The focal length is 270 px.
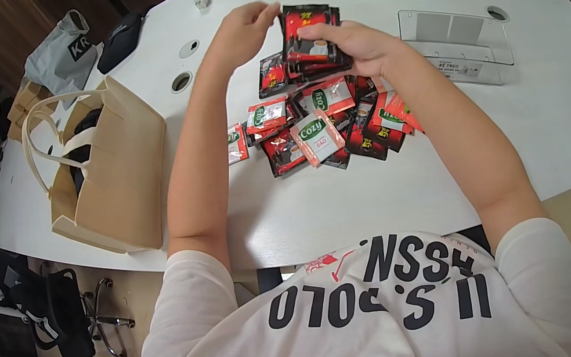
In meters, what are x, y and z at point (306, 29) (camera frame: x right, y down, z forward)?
(0.023, -0.190, 0.306)

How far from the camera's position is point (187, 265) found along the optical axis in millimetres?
315

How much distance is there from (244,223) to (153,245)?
192 millimetres

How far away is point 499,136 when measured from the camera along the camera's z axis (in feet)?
0.808

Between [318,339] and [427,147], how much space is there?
0.318 meters

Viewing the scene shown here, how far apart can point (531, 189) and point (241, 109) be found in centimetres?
49.3

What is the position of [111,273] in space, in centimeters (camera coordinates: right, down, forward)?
(-116.7, 63.7, 142.4)

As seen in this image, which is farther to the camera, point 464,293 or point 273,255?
point 273,255

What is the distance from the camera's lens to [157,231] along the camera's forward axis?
1.516ft

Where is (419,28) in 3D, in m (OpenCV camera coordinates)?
(0.249, -0.284, 0.406)

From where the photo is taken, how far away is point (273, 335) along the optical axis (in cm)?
24.1

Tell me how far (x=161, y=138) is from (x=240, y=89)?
0.666 feet

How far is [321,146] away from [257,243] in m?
0.183

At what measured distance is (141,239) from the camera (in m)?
0.426

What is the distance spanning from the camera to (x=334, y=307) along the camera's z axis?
10.52 inches

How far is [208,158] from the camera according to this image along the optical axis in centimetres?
33.8

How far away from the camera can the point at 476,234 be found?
33.6 cm

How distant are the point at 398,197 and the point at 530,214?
19.9 cm

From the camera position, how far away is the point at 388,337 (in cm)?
19.6
